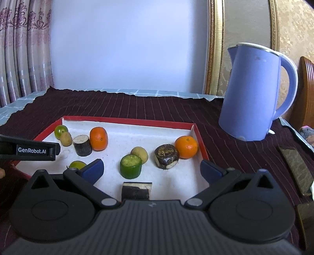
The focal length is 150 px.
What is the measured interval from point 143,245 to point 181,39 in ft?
2.82

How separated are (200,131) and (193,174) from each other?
0.454 feet

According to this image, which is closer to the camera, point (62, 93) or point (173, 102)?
point (173, 102)

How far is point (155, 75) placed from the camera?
0.84 meters

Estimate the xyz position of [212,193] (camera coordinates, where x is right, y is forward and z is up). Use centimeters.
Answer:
(2.9, 6.2, -3.4)

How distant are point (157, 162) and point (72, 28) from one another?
1131 mm

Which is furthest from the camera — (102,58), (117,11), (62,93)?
(102,58)

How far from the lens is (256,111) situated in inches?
10.64

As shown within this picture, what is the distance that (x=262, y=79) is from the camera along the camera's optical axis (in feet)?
0.79

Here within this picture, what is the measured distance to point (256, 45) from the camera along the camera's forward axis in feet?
0.74

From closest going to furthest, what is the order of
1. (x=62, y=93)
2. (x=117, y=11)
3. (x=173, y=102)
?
(x=173, y=102)
(x=62, y=93)
(x=117, y=11)

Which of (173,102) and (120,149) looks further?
(173,102)

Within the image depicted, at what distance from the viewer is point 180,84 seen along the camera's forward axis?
83.0 centimetres

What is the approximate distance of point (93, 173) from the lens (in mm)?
103

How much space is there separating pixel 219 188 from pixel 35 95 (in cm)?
94.3

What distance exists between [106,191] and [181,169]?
12.1 cm

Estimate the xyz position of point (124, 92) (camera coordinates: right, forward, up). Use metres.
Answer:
(-0.122, 0.621, 0.144)

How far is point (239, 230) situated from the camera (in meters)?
0.03

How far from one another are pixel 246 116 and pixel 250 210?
0.30 metres

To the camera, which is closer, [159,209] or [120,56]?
[159,209]

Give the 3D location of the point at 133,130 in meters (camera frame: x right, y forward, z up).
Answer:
(-0.040, 0.309, -0.011)

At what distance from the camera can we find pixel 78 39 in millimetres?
821

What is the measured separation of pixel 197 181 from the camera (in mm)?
201
